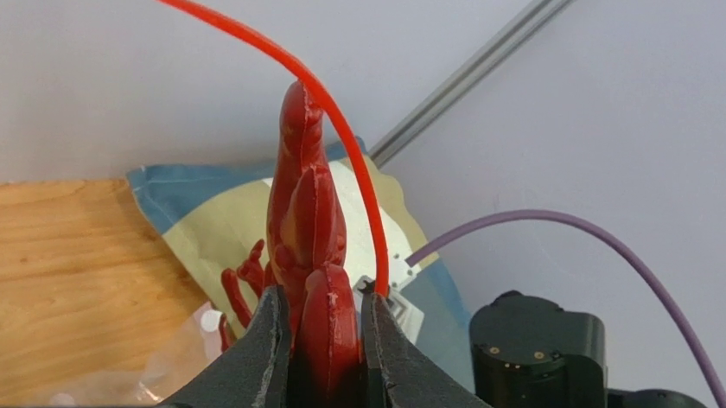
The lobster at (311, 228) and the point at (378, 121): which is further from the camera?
The point at (378, 121).

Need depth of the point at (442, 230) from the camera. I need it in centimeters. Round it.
96 cm.

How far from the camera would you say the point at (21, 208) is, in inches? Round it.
24 in.

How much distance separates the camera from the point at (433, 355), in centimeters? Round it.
65 cm.

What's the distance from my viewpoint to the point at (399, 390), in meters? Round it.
0.08 m.

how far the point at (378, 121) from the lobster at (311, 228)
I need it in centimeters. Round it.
80 cm.

